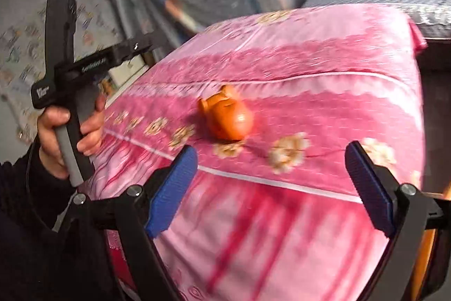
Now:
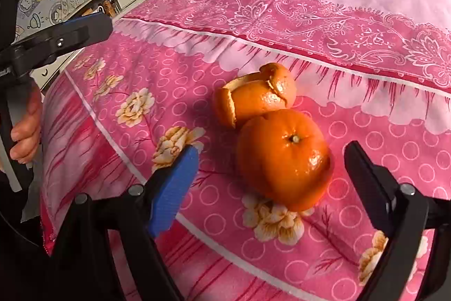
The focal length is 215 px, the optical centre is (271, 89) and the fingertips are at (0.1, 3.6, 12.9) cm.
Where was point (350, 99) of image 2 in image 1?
[270, 94]
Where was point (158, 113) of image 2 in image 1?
[170, 125]
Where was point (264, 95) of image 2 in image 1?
[220, 98]
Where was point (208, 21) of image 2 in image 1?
[193, 76]
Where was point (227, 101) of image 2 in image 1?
[203, 105]
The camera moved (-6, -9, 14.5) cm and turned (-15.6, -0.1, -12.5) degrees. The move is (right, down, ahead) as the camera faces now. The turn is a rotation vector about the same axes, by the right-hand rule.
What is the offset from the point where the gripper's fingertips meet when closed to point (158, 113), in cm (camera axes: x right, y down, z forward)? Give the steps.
Same point in image 1: (170, 125)
Lens distortion: noticeable, but triangulation still works here
Without the rotation = (170, 125) rotated by (15.6, 0.1, 12.5) degrees = (171, 44)
Disparity in y = 44 − 113 = -69 px
Pixels from centre = 44 − 89 = -45 px
Depth = (focal length × move down − pixels from centre × move ahead) ÷ disparity = (215 × (-9) − (-45) × 14.5) ÷ (-69) = (-1935 − (-652.5)) ÷ (-69) = -1282.5 ÷ (-69) = 18.6 cm
Right of the camera ≈ -10.9 cm
Down from the camera ≈ 2.3 cm
Offset = (right, down, depth) − fingertips = (-10.9, 2.3, 18.6) − (0.1, 3.6, 12.9) = (-11.0, -1.3, 5.7) cm
Between the fingers? no
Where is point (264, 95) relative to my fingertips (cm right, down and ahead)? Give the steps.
Same point in image 1: (220, 98)
Lens distortion: small
Without the rotation = (220, 98) rotated by (15.6, 0.1, 12.5) degrees = (224, 27)
Disparity in y = 27 − 95 = -68 px
Pixels from centre = 27 − 89 = -62 px
Depth = (focal length × move down − pixels from centre × move ahead) ÷ disparity = (215 × (-9) − (-62) × 14.5) ÷ (-68) = (-1935 − (-899)) ÷ (-68) = -1036 ÷ (-68) = 15.2 cm
Right of the camera = (x − centre x) × depth ÷ focal length = (264 − 271) × 15.2 ÷ 215 = -0.5 cm
Down from the camera = (y − centre y) × depth ÷ focal length = (95 − 89) × 15.2 ÷ 215 = 0.4 cm
Offset = (right, down, depth) − fingertips = (-0.5, 0.4, 15.2) − (0.1, 3.6, 12.9) = (-0.6, -3.2, 2.3) cm
Between the fingers? no
